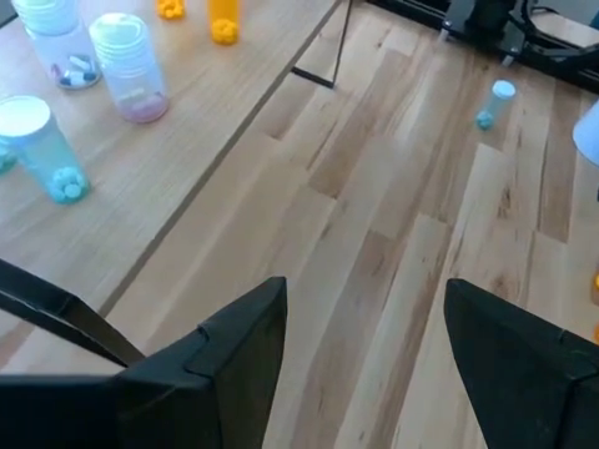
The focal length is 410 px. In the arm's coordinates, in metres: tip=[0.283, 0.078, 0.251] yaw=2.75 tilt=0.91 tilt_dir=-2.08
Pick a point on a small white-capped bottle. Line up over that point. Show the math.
Small white-capped bottle: pixel (119, 30)
Spot straight below the gripper: (301, 418)
Offset right in the picture ≈ -0.131 m
Offset up in the picture ≈ 0.178 m
Picture right, in the arm's axes = (cos(yaw), sin(yaw)) = (cos(2.75), sin(2.75)) = (-0.924, 0.382)
Picture up, in the arm's axes = (-sin(yaw), cos(yaw)) = (-0.382, -0.924)
Move = offset right × picture right + offset up × picture up = -0.131 × (-0.924, 0.382) + 0.178 × (-0.382, -0.924) = (0.053, -0.215) m
Goal = tip + move = (0.283, 0.078) + (0.053, -0.215) = (0.336, -0.137) m
Distance to move = √(0.053² + (-0.215)²) = 0.221 m
Already lined up (within 0.02 m)? 0.221 ≥ 0.02, so no
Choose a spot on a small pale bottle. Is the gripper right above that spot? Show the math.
Small pale bottle: pixel (23, 124)
Spot straight below the gripper: (301, 418)
Offset right in the picture ≈ -0.152 m
Offset up in the picture ≈ 0.099 m
Picture right, in the arm's axes = (cos(yaw), sin(yaw)) = (cos(2.75), sin(2.75)) = (-0.924, 0.382)
Picture up, in the arm's axes = (-sin(yaw), cos(yaw)) = (-0.382, -0.924)
Move = offset right × picture right + offset up × picture up = -0.152 × (-0.924, 0.382) + 0.099 × (-0.382, -0.924) = (0.103, -0.150) m
Goal = tip + move = (0.283, 0.078) + (0.103, -0.150) = (0.386, -0.072) m
Distance to move = √(0.103² + (-0.150)²) = 0.182 m
Lined up (within 0.02 m)? 0.182 ≥ 0.02, so no
